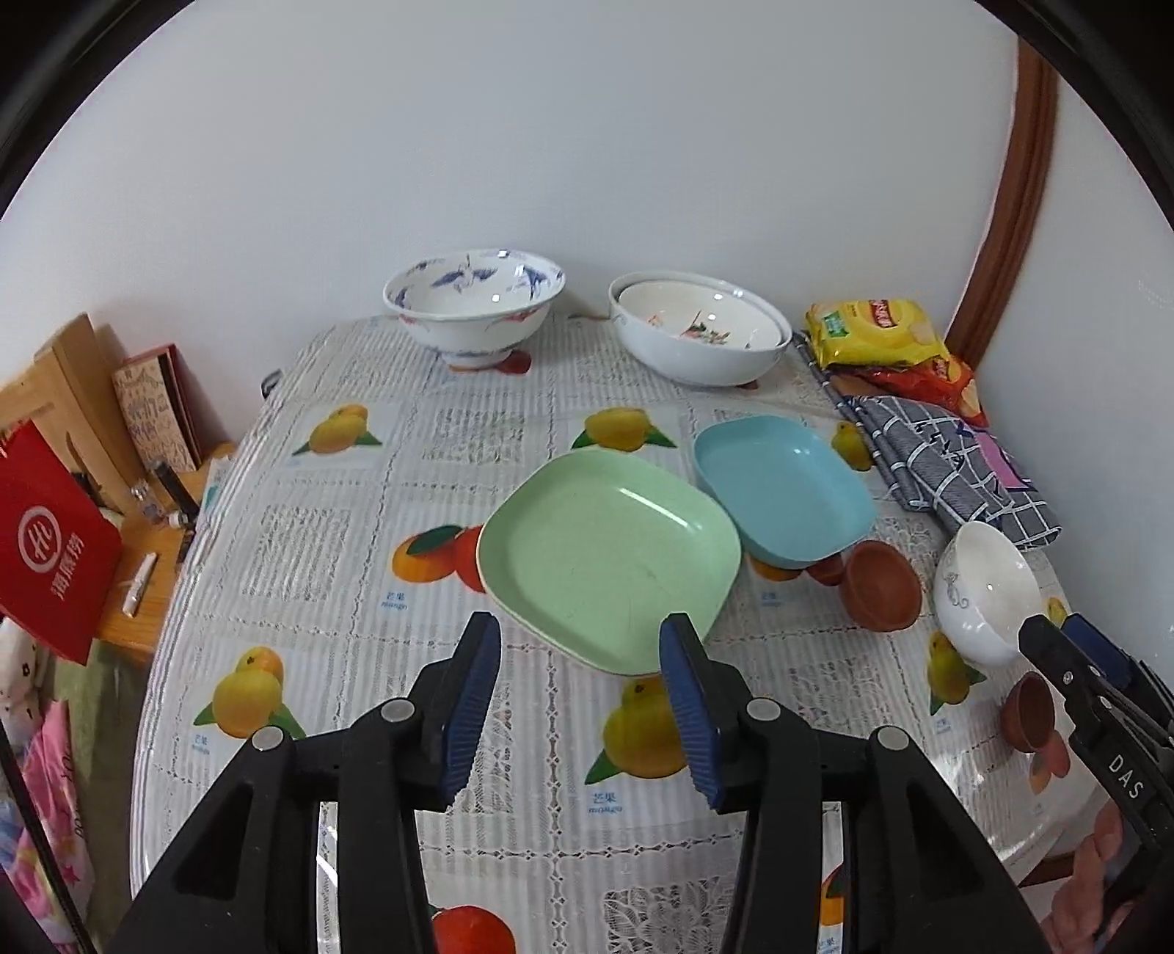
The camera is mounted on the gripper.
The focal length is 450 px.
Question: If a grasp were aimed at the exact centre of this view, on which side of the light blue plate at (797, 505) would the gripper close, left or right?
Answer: Left.

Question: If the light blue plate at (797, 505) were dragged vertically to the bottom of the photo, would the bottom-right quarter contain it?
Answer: Yes.

